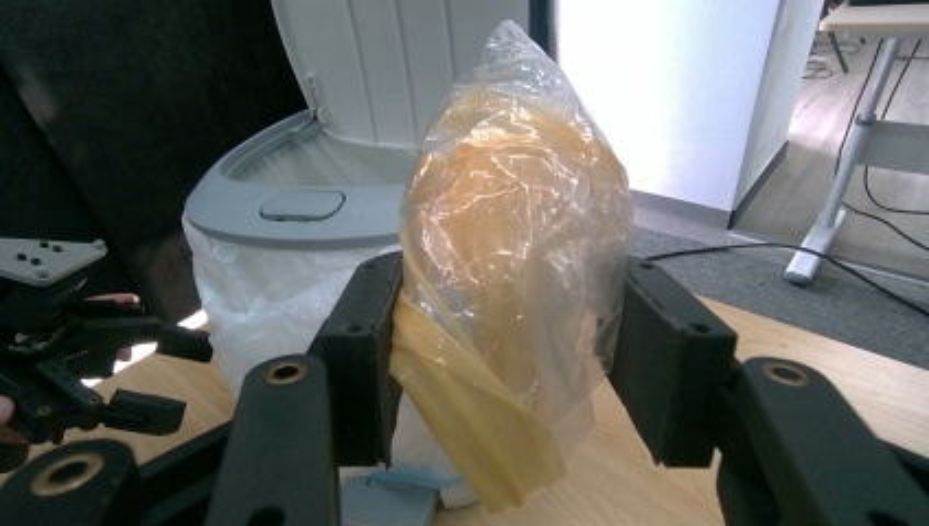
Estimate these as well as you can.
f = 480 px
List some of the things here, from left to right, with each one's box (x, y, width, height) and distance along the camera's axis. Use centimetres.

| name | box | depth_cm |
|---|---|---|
| gray trash can | [184, 0, 368, 392] | 20.7 |
| white desk | [784, 4, 145, 281] | 139.1 |
| black cable | [802, 59, 33, 20] | 313.5 |
| black cable | [811, 42, 50, 15] | 336.4 |

